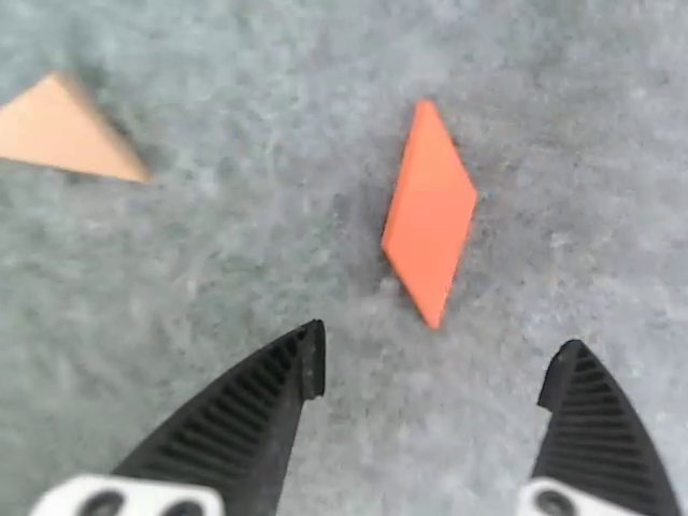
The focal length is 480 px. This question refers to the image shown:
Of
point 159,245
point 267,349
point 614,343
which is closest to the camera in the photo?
point 267,349

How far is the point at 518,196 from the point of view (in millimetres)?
171

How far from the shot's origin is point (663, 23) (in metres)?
0.169

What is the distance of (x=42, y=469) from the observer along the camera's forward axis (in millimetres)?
157

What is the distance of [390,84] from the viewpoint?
5.91 inches

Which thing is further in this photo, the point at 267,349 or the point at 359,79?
the point at 359,79

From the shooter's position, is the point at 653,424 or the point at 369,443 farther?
the point at 653,424

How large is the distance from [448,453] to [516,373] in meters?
0.042

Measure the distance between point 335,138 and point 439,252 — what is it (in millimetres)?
51

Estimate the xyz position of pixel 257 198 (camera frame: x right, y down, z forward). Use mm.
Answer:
(-31, -19, 150)

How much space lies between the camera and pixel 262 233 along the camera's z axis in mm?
154

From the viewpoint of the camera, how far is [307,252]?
0.520 feet

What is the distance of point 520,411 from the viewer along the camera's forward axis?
198mm

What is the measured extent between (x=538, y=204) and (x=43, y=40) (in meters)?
0.159

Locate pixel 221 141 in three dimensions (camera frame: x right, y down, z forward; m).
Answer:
(-0.040, -0.035, 0.143)

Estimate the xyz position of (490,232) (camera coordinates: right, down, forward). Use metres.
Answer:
(0.048, -0.009, 0.172)

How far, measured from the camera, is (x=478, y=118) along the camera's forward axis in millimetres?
160

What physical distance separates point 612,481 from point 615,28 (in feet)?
0.492

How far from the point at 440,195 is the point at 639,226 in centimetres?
8.6

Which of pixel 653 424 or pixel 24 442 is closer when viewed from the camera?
pixel 24 442

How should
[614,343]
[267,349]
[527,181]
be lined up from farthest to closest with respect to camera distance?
[614,343], [527,181], [267,349]

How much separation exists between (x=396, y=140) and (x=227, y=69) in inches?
2.15

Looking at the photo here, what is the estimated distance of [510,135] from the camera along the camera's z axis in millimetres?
164
